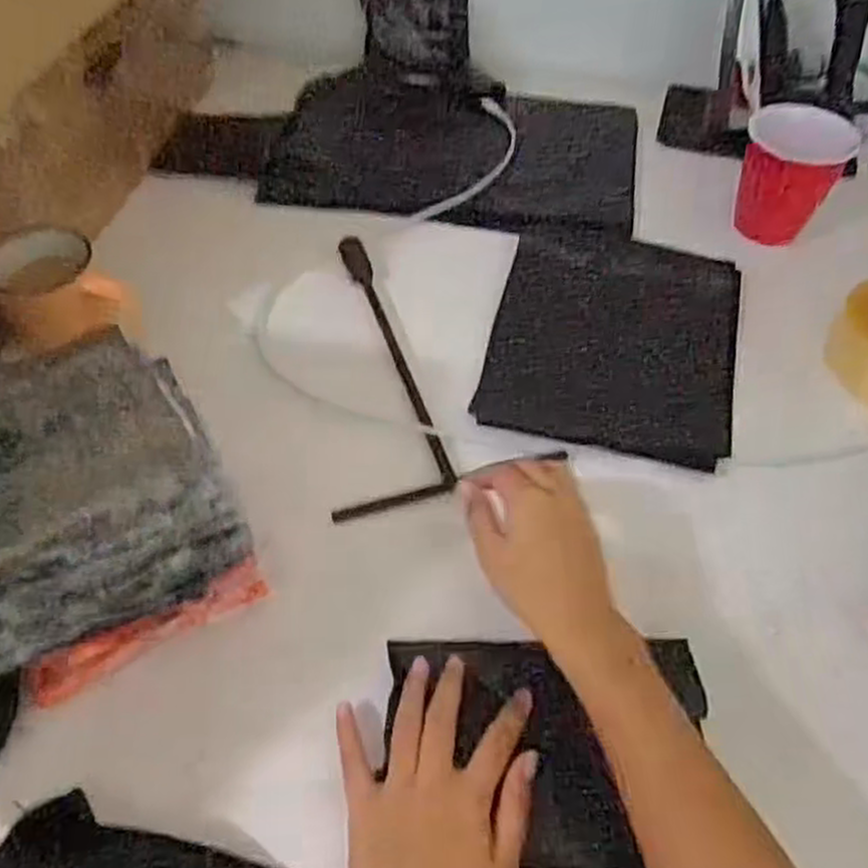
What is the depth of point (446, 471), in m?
0.663
